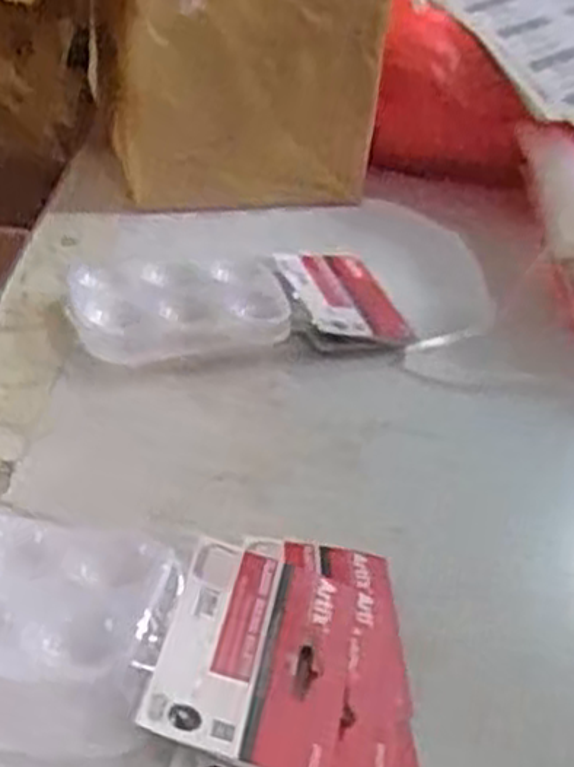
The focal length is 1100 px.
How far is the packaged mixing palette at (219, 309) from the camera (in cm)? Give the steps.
Edges: (67, 318), (386, 294)
Physical span ≈ 19.4 cm
Apparent span = √((386 − 67)² + (318 − 294)²) = 320 px
Depth = focal length × physical span ÷ apparent span = 1100 × 19.4 ÷ 320 = 66.7 cm
